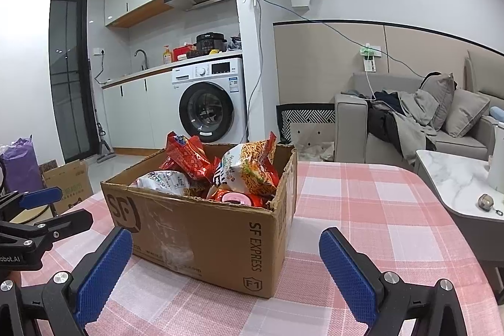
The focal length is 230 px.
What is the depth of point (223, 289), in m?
0.209
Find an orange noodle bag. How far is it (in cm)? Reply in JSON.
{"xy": [248, 165], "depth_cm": 22.9}
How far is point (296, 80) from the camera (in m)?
1.968
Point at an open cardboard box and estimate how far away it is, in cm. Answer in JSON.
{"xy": [200, 232], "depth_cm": 18.7}
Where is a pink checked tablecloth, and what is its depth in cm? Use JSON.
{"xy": [344, 206], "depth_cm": 32.4}
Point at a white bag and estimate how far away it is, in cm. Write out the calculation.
Position in the image: (163, 180)
Endpoints: (140, 176), (190, 186)
Size in the image = √((190 - 140)² + (186 - 176)²) = 51 px
Actual size ≈ 5.9 cm
Depth = focal length × actual size / size in the image = 230 × 5.9 / 51 = 26.6 cm
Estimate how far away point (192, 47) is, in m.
2.132
